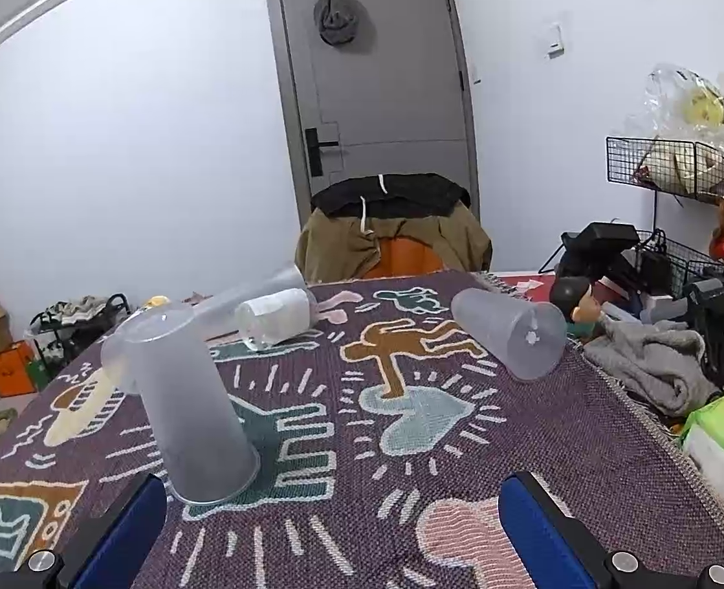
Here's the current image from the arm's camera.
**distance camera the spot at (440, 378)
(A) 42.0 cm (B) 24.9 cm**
A

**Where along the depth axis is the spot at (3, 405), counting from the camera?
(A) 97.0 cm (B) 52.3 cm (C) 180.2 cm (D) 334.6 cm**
C

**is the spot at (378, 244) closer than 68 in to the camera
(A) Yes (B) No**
A

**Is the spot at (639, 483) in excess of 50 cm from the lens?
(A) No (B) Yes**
A

